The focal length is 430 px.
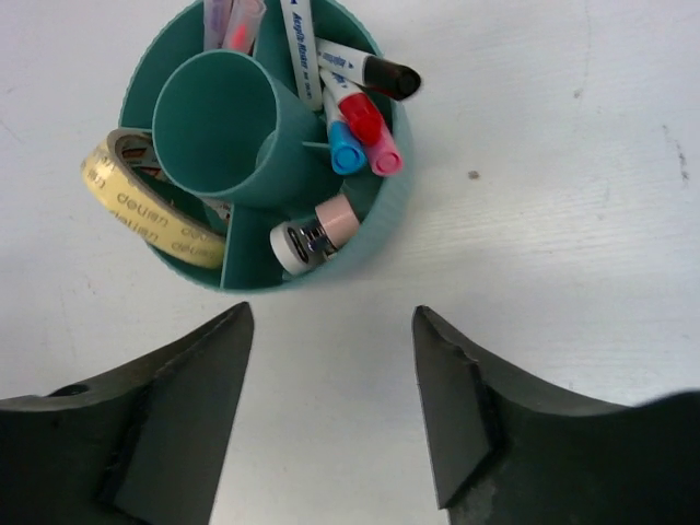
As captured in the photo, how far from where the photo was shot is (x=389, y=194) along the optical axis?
0.637 feet

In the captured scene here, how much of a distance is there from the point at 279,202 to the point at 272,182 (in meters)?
0.027

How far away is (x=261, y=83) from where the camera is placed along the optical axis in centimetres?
19.3

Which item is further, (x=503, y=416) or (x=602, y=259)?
(x=602, y=259)

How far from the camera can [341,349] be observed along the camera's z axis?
0.957ft

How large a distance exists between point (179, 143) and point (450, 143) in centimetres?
16.1

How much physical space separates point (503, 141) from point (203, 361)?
8.93 inches

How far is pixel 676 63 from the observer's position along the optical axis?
9.25 inches

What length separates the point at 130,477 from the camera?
0.070 meters

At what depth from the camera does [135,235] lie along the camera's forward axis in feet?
1.109

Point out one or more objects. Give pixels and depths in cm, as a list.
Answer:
- pens (350, 109): 17.2 cm
- pink eraser (338, 219): 19.4 cm

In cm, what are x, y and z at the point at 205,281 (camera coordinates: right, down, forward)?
(-7.2, 0.6, 21.1)

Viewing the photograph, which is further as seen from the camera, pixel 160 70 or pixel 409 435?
pixel 409 435

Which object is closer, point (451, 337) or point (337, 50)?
point (451, 337)

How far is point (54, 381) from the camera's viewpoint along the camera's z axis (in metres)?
0.365

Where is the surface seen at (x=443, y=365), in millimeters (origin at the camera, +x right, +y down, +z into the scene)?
(24, 25, 110)

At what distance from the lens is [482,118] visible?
26.4cm

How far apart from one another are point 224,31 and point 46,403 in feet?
0.646
